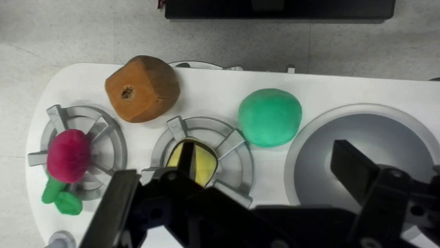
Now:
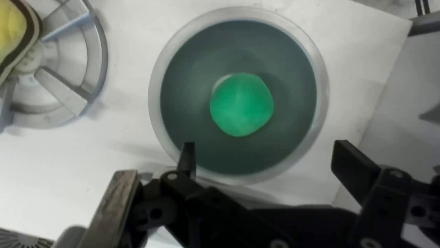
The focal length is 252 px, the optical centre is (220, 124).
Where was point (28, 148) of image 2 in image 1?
hidden
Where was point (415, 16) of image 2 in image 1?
out of view
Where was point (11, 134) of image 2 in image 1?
hidden
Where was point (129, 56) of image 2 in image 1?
[268, 159]
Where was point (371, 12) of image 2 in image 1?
out of view
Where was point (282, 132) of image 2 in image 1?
hidden
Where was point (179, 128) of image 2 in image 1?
hidden
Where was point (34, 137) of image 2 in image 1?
hidden
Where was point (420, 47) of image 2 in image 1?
out of view
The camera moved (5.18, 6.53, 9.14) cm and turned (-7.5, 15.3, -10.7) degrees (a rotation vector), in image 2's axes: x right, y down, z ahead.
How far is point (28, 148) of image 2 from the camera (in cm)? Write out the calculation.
In image 1: hidden, so can't triangulate
Depth by eye: about 24.1 cm
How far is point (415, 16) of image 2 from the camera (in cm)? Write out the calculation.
In image 1: out of view, so can't triangulate
Depth by eye: about 22.1 cm
